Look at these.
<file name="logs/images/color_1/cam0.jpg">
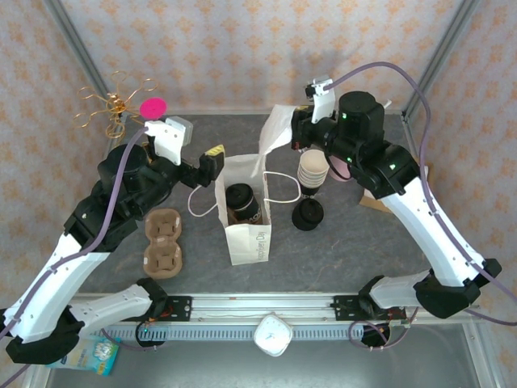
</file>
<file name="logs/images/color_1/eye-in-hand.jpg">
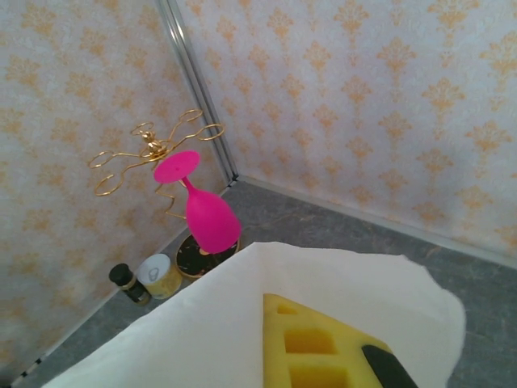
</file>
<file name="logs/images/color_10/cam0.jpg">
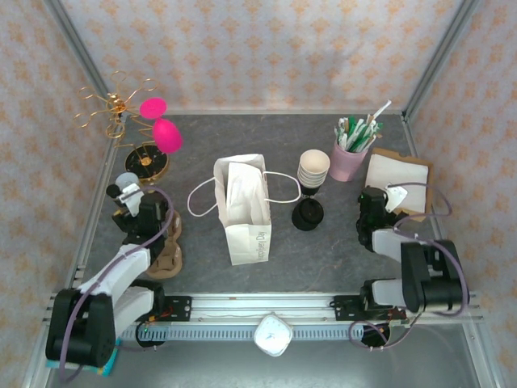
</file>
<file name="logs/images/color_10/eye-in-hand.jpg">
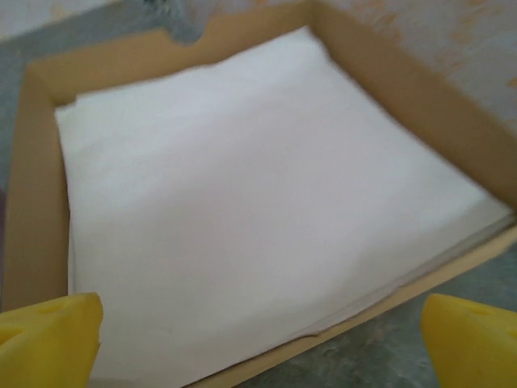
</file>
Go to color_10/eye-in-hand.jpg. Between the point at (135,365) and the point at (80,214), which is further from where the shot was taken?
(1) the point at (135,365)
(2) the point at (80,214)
(2) the point at (80,214)
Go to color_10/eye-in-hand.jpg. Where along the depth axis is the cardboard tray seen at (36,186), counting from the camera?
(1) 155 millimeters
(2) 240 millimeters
(1) 155 millimeters
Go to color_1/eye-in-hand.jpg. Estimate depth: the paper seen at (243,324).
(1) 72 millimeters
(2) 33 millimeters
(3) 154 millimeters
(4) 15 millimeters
(1) 72 millimeters
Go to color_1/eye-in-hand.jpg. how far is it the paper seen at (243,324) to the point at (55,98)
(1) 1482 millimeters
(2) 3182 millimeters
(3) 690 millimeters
(3) 690 millimeters
